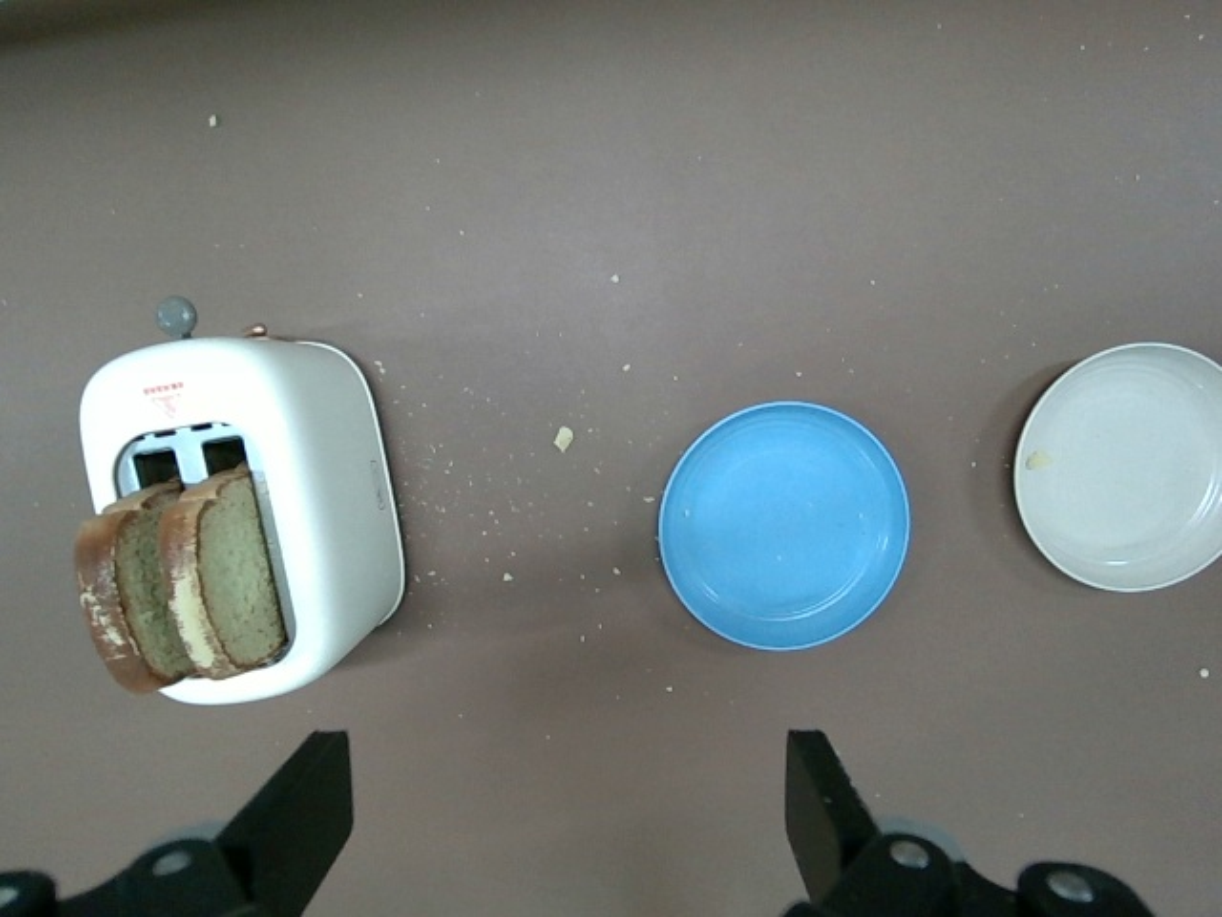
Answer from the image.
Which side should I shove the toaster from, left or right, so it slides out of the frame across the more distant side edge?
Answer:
Left
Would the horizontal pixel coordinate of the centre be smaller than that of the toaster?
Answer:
No
